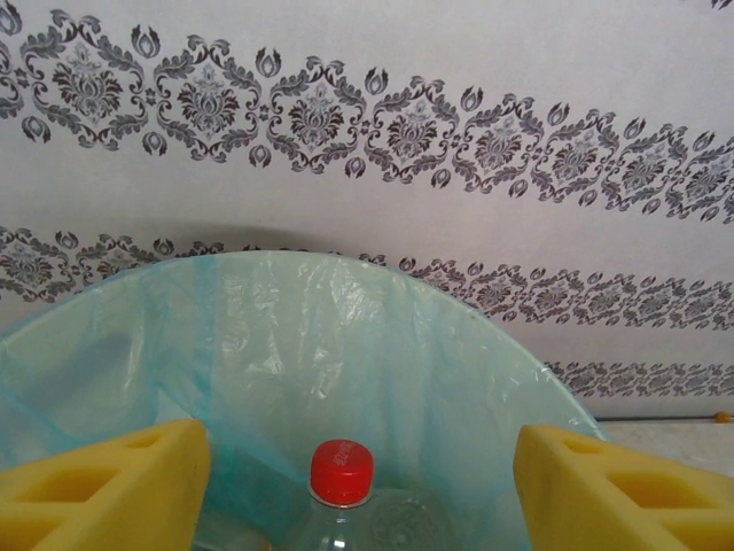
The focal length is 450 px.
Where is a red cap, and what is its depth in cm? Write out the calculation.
Location: (342, 465)
Edge pixels: (342, 440), (342, 504)
Size in pixels = 504 - 440 = 64 px
Real size ≈ 2.9 cm
Depth = focal length * real size / size in pixels = 450 * 2.9 / 64 = 20.4 cm
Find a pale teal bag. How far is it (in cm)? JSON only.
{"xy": [294, 350], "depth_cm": 25.0}
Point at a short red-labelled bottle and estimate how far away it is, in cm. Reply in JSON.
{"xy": [352, 507], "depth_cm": 21.4}
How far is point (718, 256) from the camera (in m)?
0.404
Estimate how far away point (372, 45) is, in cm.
23.8
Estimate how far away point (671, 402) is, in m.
0.609
